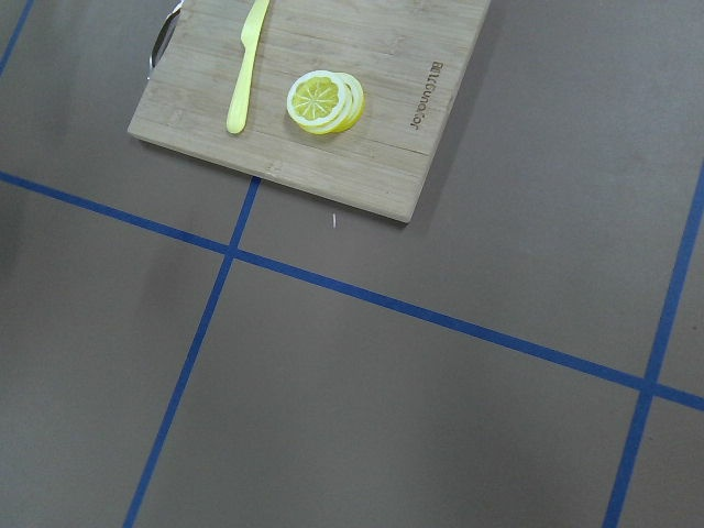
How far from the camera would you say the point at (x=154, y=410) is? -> 50.4 centimeters, roughly.
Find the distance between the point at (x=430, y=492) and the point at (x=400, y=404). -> Just about 7.5 centimeters.
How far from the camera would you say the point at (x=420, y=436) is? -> I'd say 44.1 centimeters.
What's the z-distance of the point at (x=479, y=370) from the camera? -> I'd say 43.9 centimeters.
